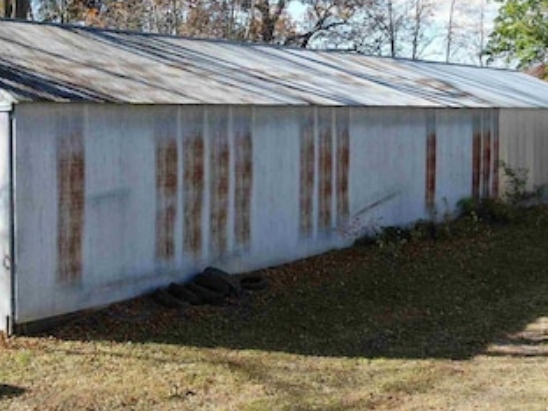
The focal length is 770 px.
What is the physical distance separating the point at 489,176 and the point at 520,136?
1892mm

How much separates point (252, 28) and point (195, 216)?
1984 centimetres

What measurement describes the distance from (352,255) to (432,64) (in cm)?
972

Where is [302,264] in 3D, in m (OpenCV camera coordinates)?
(0.42, 0.84, 11.31)

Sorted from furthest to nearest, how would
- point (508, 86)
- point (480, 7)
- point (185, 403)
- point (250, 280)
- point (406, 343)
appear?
point (480, 7) > point (508, 86) > point (250, 280) > point (406, 343) > point (185, 403)

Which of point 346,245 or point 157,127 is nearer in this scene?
point 157,127

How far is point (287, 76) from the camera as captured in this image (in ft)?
42.5

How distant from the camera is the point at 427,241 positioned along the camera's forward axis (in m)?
13.4

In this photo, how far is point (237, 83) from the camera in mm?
11243

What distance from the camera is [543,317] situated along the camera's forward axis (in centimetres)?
931

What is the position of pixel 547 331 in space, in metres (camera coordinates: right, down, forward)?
(3.00, 1.37, 8.67)

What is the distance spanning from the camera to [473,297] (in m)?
10.3

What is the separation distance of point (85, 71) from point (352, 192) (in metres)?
4.95

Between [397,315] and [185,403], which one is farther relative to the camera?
[397,315]

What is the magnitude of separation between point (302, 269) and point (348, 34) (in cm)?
2139

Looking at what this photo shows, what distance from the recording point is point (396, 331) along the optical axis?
28.7 feet

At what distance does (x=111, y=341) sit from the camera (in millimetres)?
7924

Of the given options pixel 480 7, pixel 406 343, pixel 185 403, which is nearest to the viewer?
pixel 185 403

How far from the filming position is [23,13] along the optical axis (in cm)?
1928

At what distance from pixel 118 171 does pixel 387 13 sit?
86.3 feet

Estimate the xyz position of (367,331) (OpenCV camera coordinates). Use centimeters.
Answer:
(104, 138, 874)

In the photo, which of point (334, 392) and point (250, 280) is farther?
point (250, 280)

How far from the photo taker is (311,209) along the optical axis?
1169 cm
